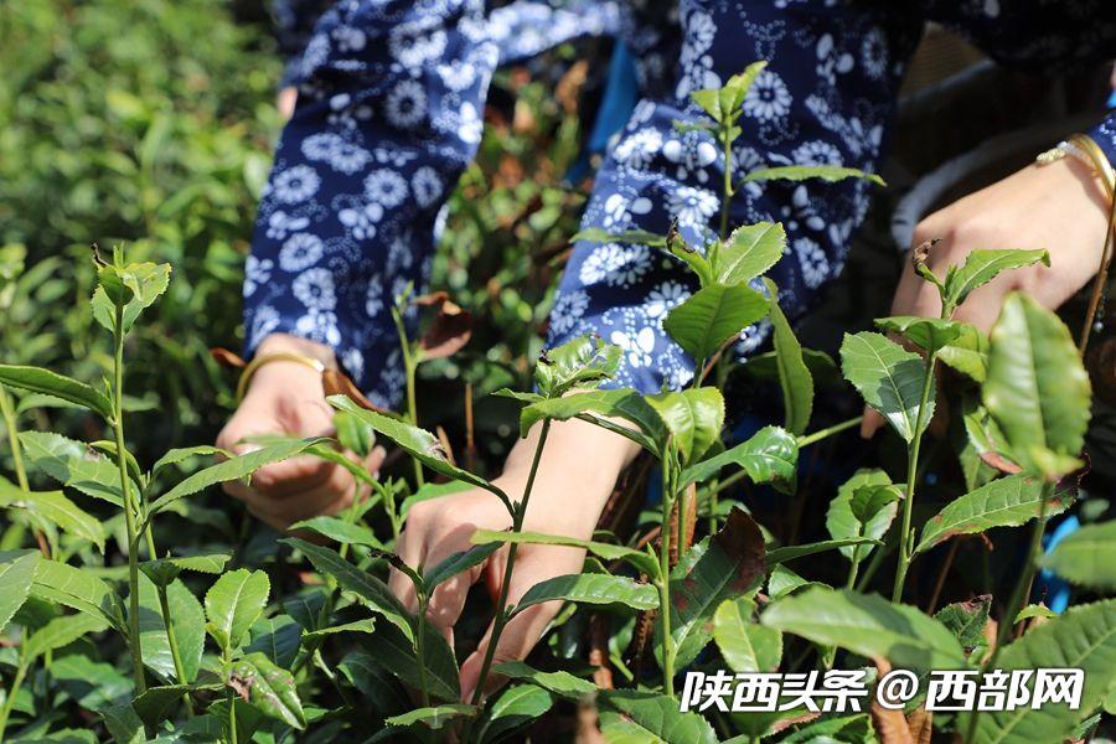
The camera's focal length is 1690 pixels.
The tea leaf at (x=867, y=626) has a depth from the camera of 70.6 cm.
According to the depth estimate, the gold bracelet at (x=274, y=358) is 121.4 cm from the camera.
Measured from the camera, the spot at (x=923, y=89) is 129.5 cm away.
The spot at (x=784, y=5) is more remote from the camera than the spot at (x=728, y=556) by 24.1 cm.
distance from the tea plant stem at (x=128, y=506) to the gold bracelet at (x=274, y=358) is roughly 36.9 cm
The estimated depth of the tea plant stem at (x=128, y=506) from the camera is 85.3 cm.
